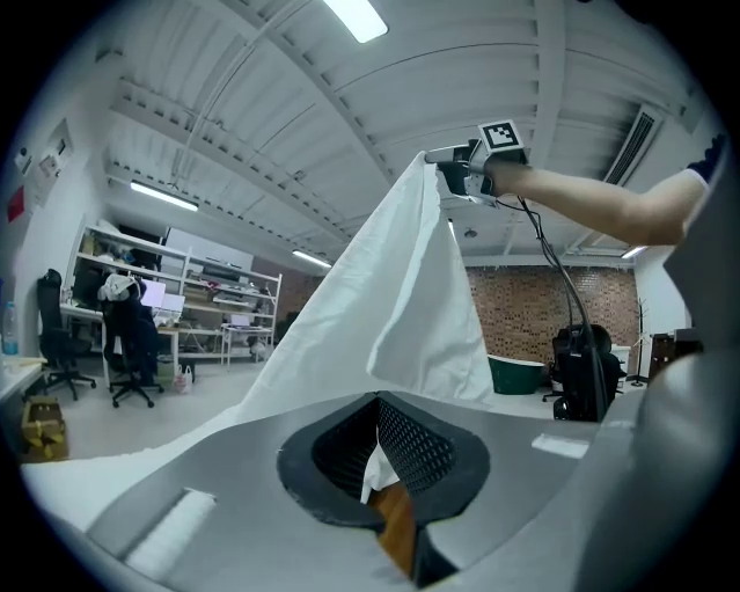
**Find the distance between the surface at (x=232, y=210) and the camera. Roughly is fine. Reply in plain English.**
I'd estimate 2.6 m.

**The surface at (x=454, y=174) is how far from the camera? Roughly is fine. Reply in plain English.**
Depth: 0.3 m.

**Tell me the distance from the viewpoint to the surface at (x=503, y=167). Roughly is fine. Reply in plain English.**
0.2 m or so.

**How far away does the surface at (x=284, y=248) sit from the point where this was shot? Roughly is fine. Reply in plain English.**
The camera is 3.9 m from the surface at (x=284, y=248).

**I'd like the distance from the camera to the surface at (x=284, y=165). Roughly is fine. Reply in plain English.**
The surface at (x=284, y=165) sits about 1.8 m away.

**Distance of the surface at (x=246, y=389) from the lens? Roughly is fine. Reply in plain English.**
I'd estimate 1.9 m.

